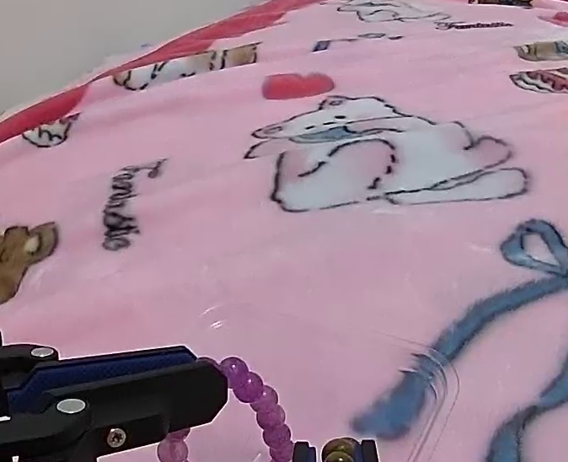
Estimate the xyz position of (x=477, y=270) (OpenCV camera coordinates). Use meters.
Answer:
(0.111, 0.020, 0.284)

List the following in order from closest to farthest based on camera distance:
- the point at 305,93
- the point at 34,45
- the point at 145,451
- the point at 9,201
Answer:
the point at 145,451
the point at 9,201
the point at 305,93
the point at 34,45

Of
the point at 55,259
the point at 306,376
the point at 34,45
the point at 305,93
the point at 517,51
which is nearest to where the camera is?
the point at 306,376

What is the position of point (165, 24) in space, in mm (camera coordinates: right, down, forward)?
(-308, -541, 1249)

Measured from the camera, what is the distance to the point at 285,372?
9.54 inches

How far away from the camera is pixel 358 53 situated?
721 millimetres

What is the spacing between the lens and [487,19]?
950 mm

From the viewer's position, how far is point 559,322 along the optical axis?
23.9 cm

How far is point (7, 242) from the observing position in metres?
0.428

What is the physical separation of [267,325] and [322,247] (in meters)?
0.074

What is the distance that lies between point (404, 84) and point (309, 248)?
35.6cm

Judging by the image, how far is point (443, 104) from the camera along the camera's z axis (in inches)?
20.88

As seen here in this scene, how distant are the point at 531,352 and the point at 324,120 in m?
0.359

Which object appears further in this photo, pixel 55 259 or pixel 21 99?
pixel 21 99

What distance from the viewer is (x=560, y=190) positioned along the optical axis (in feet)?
1.160

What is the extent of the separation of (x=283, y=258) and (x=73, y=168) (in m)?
0.311

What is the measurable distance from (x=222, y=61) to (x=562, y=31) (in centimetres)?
63.2

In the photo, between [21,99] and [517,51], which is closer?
[517,51]

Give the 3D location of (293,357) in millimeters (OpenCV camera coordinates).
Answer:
(5, 62, 250)

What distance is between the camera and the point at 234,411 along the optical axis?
0.228 metres

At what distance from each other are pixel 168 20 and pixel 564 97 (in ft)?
3.367

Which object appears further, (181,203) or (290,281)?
(181,203)

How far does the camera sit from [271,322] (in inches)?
10.78
